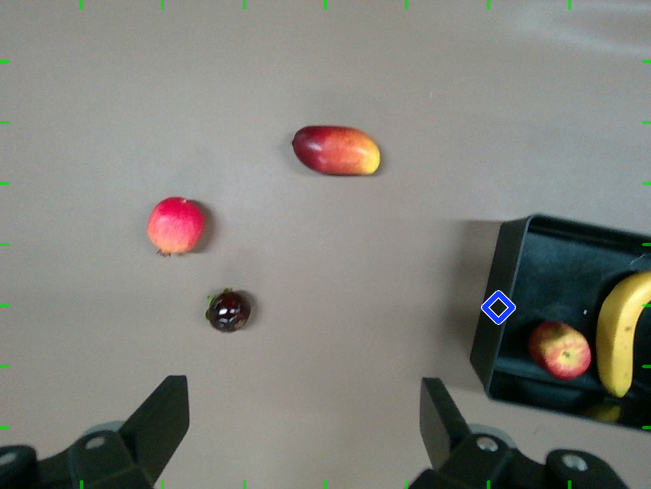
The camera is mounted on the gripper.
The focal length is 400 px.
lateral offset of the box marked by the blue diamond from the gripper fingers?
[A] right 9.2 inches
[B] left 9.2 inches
[A] right 9.2 inches
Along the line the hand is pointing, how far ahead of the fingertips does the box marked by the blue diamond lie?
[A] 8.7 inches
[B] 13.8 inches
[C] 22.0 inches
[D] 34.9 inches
[B] 13.8 inches
